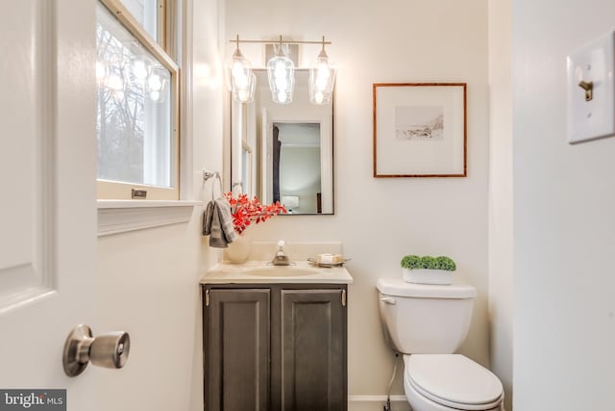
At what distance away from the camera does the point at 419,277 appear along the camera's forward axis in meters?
1.77

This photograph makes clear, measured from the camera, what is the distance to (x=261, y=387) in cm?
151

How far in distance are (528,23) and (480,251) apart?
5.37 ft

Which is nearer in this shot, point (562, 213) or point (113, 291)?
point (562, 213)

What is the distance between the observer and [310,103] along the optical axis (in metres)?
1.92

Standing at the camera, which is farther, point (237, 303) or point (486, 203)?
point (486, 203)

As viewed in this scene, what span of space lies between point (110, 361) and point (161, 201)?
0.64m

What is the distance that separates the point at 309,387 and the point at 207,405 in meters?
0.47

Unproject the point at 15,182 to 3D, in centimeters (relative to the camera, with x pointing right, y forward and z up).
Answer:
(-30, 34, 2)

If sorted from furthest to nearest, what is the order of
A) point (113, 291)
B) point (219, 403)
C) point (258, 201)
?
1. point (258, 201)
2. point (219, 403)
3. point (113, 291)

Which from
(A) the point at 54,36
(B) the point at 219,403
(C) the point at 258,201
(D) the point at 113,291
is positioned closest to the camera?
(A) the point at 54,36

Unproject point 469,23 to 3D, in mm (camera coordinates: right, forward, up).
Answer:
(938, 1914, 1052)

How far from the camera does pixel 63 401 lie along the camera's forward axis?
41 cm

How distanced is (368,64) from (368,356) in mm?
1694

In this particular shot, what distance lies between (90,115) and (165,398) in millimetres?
1002

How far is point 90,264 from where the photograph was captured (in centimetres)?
48

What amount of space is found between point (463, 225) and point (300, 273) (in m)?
0.99

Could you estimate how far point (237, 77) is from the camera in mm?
1802

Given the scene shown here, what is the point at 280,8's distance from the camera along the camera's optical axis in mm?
1918

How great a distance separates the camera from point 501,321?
1.80 meters

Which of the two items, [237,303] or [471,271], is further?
[471,271]

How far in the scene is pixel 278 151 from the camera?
194 cm

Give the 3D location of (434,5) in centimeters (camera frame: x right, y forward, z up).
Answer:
(74, 192, 116)
